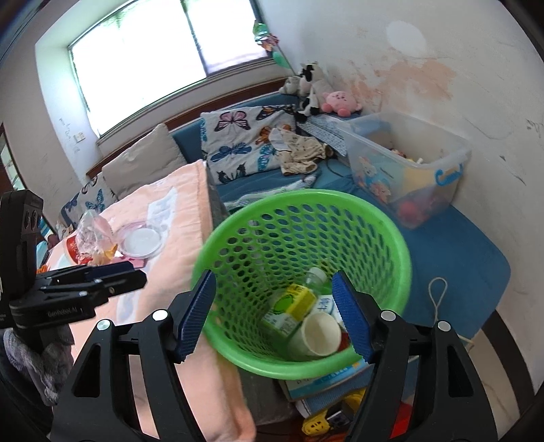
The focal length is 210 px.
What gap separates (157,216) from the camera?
1.411ft

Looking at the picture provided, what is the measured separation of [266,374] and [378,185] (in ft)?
2.134

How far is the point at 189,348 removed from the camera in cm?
6.9

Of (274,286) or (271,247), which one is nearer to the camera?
(271,247)

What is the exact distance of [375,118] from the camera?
734mm

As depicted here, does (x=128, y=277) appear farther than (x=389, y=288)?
No

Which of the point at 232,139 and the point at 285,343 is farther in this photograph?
the point at 232,139

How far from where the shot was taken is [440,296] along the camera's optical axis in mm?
369

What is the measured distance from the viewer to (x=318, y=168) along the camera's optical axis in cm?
97.0

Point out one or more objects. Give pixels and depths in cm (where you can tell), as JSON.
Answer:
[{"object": "yellow-green carton", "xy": [292, 306], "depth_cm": 35.1}, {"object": "crumpled plastic bag", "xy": [91, 234]}, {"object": "paper cup", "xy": [321, 334], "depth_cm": 29.4}, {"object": "butterfly pillow", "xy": [245, 143], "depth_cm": 115.8}, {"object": "clear storage bin", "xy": [408, 167]}, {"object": "stained white wall", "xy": [458, 85]}]

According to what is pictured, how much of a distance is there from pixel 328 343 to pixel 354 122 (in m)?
0.747

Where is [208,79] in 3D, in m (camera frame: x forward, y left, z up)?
(1.591, 0.621, 1.325)

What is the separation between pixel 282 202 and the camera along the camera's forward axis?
1.102ft

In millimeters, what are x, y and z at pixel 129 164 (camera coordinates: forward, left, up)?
(1083, 935, 357)

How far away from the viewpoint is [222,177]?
1.156 meters

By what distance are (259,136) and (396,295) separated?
3.749 feet

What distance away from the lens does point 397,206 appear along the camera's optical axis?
571mm

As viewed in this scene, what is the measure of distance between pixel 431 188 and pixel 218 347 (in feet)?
1.959
